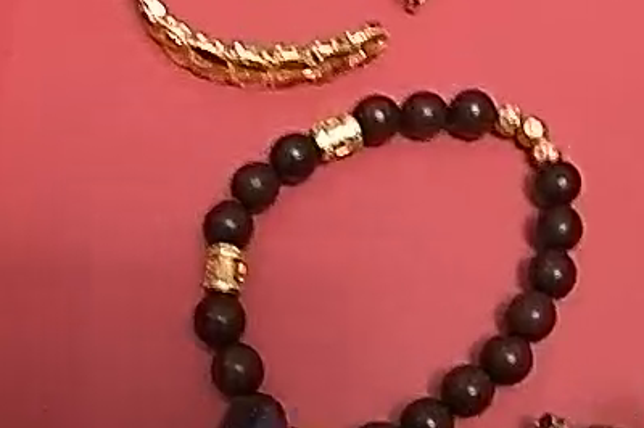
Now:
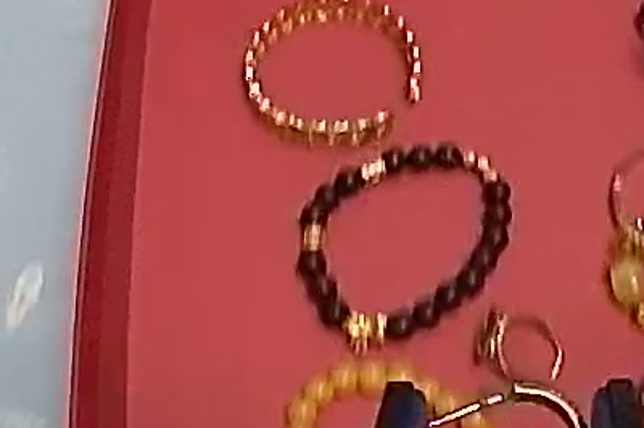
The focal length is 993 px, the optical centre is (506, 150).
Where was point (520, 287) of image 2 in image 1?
[594, 367]
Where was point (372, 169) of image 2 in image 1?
[338, 135]
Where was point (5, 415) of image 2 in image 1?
out of view
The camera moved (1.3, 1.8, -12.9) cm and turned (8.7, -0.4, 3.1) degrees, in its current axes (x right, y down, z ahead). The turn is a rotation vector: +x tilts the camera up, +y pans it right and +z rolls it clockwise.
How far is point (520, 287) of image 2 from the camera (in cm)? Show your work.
In image 1: (594, 367)
Lens distortion: small
Without the rotation = (594, 367) rotated by (-8.7, 0.4, -3.1) degrees = (622, 526)
Shift in y = 526 − 287 = 239 px
Pixels from centre = 526 − 150 = 376 px
Depth = (focal length × move down − pixels from centre × move ahead) ÷ shift = (993 × 1.8 − 376 × (-12.9)) ÷ 239 = (1787.4 − (-4850.4)) ÷ 239 = 6637.8 ÷ 239 = 27.8 cm
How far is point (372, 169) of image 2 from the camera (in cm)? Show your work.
In image 1: (338, 135)
Lens distortion: small
Without the rotation = (338, 135) rotated by (-8.7, 0.4, -3.1) degrees = (347, 296)
Shift in y = 296 − 169 = 127 px
Pixels from centre = 296 − 150 = 146 px
Depth = (focal length × move down − pixels from centre × move ahead) ÷ shift = (993 × 1.8 − 146 × (-12.9)) ÷ 127 = (1787.4 − (-1883.4)) ÷ 127 = 3670.8 ÷ 127 = 28.9 cm
